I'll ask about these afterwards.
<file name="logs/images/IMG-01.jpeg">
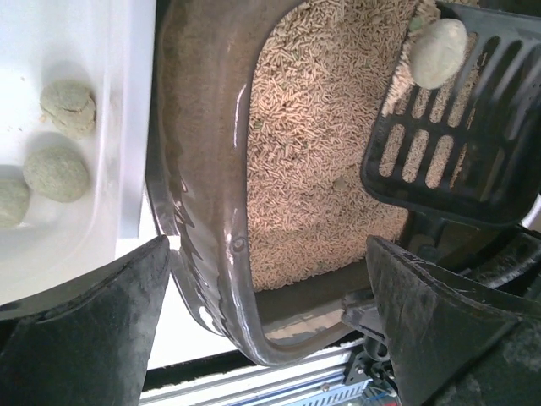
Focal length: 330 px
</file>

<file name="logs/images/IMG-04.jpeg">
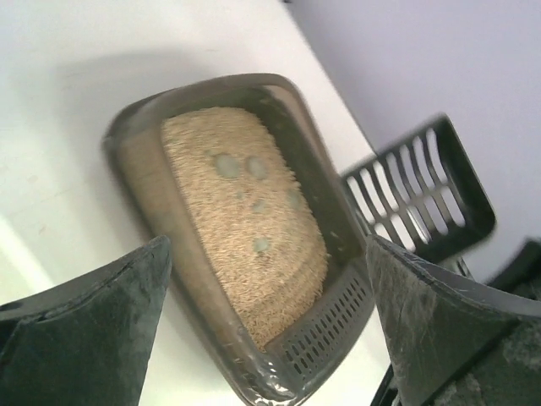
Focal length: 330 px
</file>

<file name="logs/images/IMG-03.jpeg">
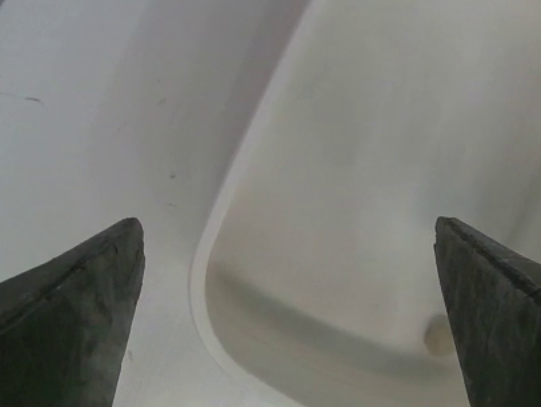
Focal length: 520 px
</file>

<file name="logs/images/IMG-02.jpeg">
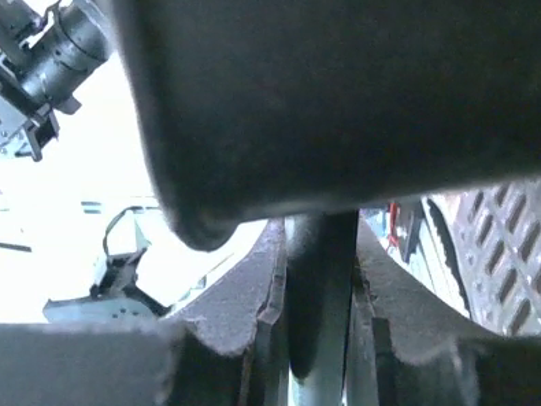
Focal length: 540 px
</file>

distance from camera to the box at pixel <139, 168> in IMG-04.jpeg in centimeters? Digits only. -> 28.8
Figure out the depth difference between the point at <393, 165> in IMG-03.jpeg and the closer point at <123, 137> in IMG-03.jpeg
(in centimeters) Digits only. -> 6.0
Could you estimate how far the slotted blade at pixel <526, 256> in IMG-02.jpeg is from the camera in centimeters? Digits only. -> 13.0
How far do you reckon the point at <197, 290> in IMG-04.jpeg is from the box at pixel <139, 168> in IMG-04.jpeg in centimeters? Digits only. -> 11.8
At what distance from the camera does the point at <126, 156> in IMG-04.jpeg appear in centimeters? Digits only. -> 29.4
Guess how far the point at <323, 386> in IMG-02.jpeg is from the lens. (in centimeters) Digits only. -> 11.4
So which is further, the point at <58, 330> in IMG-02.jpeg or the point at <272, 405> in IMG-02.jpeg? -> point at <272, 405> in IMG-02.jpeg
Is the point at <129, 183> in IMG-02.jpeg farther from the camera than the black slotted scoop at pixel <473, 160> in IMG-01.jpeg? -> Yes
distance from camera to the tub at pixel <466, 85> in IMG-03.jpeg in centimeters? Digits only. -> 46.3
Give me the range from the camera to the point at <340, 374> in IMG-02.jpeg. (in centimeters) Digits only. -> 11.3
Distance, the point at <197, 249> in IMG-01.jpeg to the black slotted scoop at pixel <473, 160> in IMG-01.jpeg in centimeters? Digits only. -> 16.9
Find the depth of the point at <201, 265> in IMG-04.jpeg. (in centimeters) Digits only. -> 28.5
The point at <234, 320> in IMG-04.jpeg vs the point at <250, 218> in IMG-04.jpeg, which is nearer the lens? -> point at <234, 320> in IMG-04.jpeg
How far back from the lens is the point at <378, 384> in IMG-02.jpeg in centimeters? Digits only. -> 6.3
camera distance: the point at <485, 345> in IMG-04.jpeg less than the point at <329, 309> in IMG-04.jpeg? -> Yes
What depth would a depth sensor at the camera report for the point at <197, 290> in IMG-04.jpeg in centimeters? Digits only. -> 28.9
